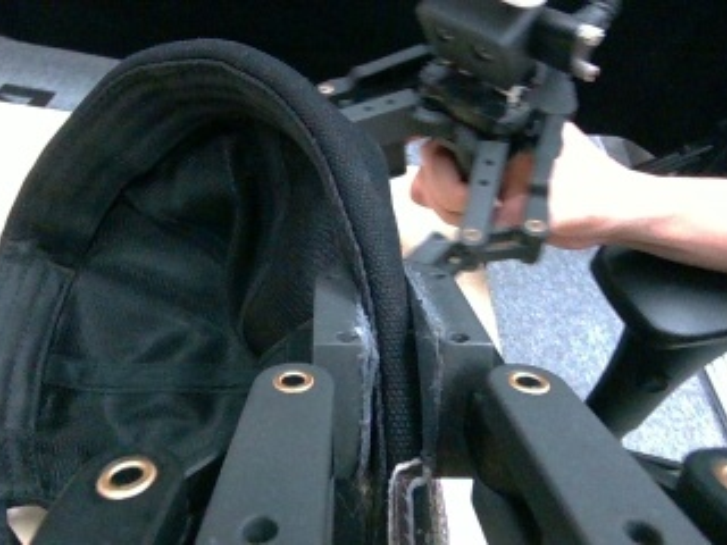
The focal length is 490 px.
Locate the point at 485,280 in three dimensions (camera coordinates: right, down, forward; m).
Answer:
(0.079, 0.005, 0.330)

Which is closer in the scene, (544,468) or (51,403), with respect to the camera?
(544,468)

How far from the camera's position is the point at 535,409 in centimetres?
6.8

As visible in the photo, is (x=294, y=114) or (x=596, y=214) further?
(x=596, y=214)

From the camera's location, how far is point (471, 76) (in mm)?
217

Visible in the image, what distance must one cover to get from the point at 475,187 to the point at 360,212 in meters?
0.117

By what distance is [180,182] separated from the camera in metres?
0.187

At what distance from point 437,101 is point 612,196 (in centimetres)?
13.2

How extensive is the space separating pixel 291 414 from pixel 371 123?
0.179 meters

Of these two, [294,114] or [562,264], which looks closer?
[294,114]

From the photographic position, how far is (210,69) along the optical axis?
0.131 m

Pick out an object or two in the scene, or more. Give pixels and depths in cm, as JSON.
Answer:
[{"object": "cap", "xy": [198, 260], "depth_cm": 20.4}]

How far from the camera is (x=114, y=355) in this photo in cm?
20.5

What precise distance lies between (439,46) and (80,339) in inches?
7.88

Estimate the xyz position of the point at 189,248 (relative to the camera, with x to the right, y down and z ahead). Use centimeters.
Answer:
(-7.3, -1.0, 20.3)

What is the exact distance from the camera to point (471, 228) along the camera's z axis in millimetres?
191

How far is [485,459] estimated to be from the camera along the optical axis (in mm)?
77

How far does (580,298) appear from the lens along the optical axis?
130.9cm
